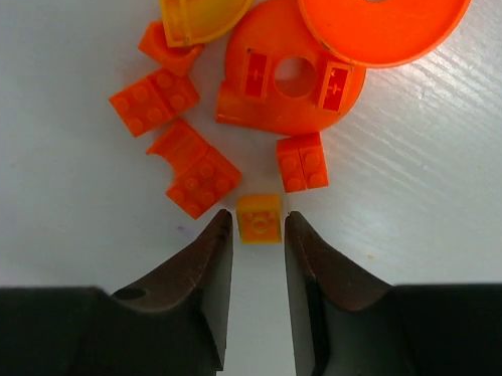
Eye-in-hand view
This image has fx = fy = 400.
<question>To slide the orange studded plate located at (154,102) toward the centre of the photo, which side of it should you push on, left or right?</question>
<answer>Left</answer>
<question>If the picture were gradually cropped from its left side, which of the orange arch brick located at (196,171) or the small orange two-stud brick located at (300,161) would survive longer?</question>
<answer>The small orange two-stud brick</answer>
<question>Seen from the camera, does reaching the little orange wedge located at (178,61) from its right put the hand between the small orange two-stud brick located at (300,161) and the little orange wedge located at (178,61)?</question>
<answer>Yes</answer>
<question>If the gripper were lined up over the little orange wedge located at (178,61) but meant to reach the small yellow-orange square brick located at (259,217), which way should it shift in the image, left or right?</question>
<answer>Right</answer>
